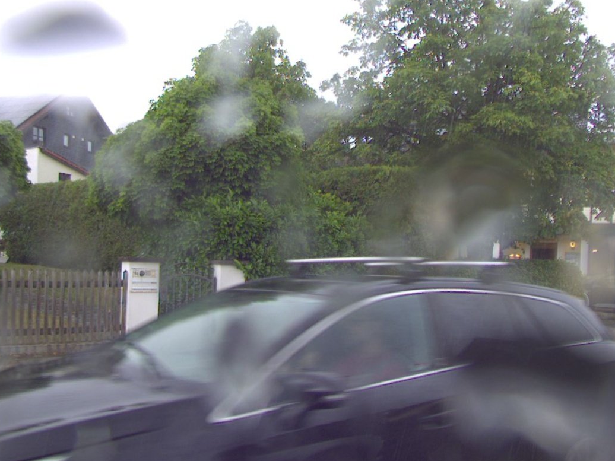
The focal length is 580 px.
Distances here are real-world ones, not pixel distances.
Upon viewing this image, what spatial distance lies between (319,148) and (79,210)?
885 centimetres

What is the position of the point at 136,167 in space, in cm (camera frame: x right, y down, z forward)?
(-280, -99, 939)

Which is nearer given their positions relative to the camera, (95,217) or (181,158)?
(181,158)

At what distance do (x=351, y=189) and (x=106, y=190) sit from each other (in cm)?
504

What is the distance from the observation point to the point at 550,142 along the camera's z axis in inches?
606

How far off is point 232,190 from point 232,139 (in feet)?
2.75

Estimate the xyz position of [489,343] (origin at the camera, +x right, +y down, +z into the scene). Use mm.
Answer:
(1015, 613, 3366)

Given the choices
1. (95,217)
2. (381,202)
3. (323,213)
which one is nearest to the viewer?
(323,213)

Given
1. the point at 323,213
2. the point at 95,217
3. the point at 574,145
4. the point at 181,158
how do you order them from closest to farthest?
the point at 181,158 → the point at 323,213 → the point at 574,145 → the point at 95,217

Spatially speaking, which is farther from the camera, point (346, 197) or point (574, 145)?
point (574, 145)

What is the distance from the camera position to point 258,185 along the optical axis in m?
9.92

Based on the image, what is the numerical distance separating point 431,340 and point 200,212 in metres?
6.51

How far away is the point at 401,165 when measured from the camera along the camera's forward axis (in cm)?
1214

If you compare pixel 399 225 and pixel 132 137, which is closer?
pixel 132 137

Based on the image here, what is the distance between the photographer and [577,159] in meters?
15.7

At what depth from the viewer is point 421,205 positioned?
12410mm

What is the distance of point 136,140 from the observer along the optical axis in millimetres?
9447

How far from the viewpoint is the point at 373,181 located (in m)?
12.2

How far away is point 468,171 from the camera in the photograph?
1383 centimetres

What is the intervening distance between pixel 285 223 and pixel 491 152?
22.1 feet

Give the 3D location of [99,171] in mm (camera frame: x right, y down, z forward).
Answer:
(-3646, -993, 10024)

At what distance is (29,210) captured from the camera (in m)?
21.5

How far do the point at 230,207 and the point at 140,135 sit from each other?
182 cm
